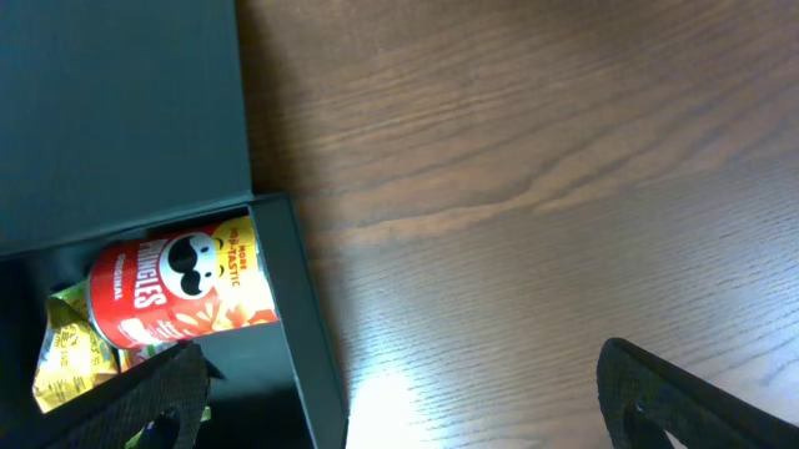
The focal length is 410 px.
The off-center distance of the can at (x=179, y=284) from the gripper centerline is 0.119 meters left.
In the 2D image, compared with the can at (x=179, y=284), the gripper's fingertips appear lower.
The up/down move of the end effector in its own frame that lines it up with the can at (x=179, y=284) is 0.051 meters down.
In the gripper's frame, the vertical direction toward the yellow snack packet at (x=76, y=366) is down.
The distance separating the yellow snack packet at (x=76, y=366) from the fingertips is 0.264 meters.
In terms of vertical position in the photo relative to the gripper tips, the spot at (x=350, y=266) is further up.
